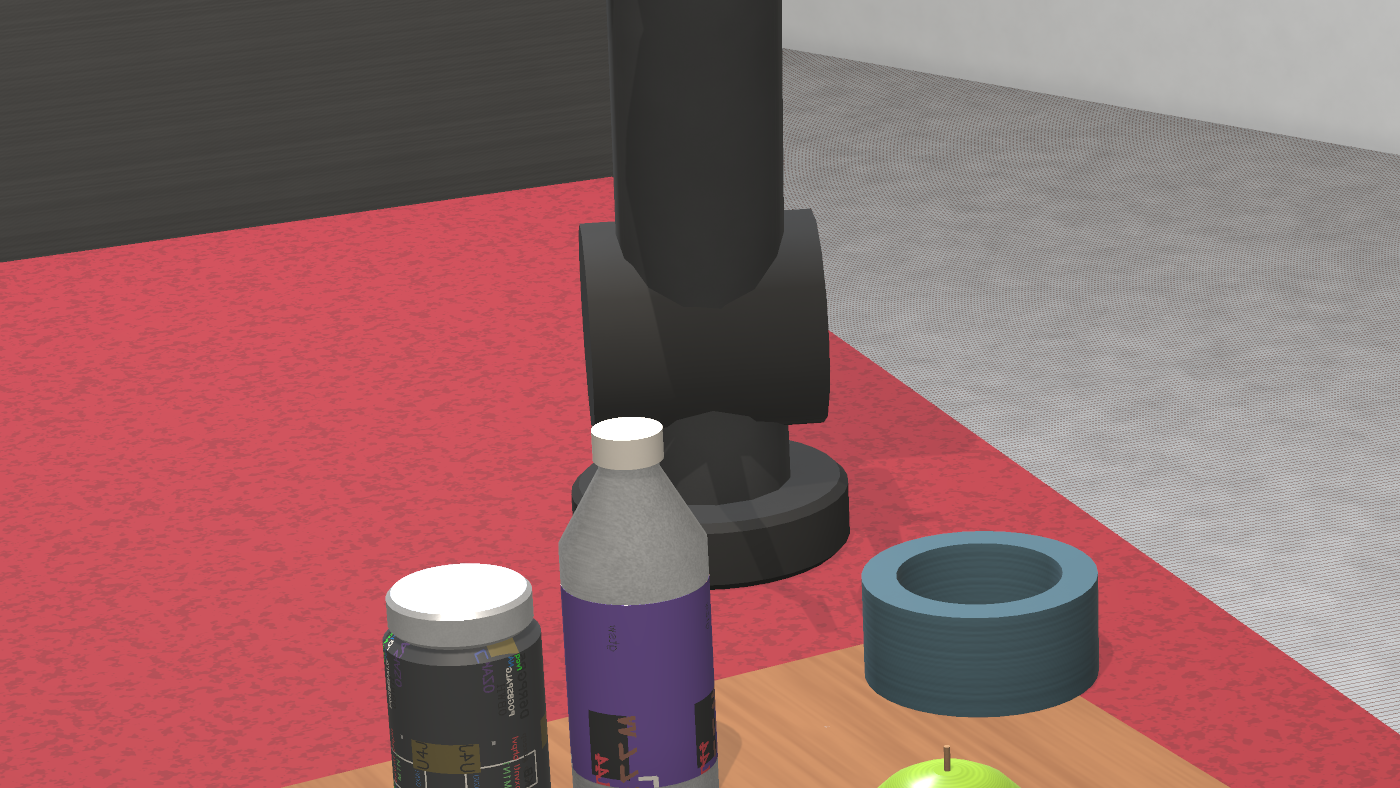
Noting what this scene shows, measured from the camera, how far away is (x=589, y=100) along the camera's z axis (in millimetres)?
2515

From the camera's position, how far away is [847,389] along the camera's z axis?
207.7 centimetres

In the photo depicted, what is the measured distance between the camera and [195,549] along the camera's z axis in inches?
74.03

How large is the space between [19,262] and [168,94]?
0.485 ft

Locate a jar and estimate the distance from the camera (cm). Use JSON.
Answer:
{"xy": [465, 680], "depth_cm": 143.0}

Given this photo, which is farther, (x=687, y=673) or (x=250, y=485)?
(x=250, y=485)

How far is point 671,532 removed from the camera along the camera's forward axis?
1.518 meters

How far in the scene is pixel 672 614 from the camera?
1521 millimetres

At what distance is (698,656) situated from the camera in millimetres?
1537

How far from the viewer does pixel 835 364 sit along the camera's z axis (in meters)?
2.121

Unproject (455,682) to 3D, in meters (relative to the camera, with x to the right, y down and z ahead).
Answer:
(-0.096, 0.113, 1.431)

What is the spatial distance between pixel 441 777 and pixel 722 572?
1.204 ft

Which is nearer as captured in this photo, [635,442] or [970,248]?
[635,442]

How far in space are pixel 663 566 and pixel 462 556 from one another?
0.357m

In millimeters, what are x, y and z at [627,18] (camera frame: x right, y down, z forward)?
(-34, -174, 1694)

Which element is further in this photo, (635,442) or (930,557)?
(930,557)

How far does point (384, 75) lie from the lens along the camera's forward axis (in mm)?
2458

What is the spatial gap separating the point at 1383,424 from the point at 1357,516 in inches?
12.03
